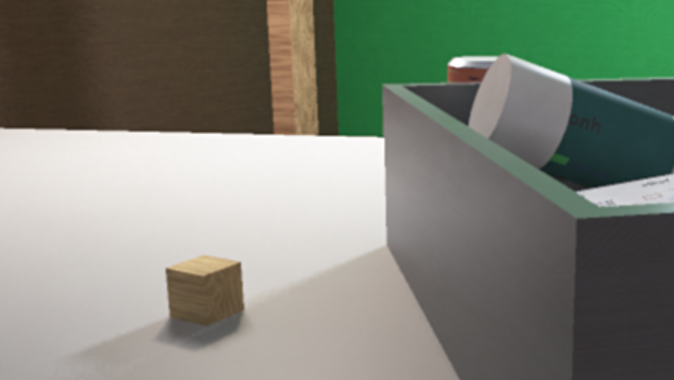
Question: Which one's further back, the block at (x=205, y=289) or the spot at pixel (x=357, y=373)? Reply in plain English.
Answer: The block at (x=205, y=289) is further away.

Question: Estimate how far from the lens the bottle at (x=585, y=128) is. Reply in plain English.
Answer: The camera is 49.6 centimeters from the bottle at (x=585, y=128).

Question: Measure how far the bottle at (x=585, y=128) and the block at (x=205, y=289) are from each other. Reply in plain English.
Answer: roughly 23.6 centimeters

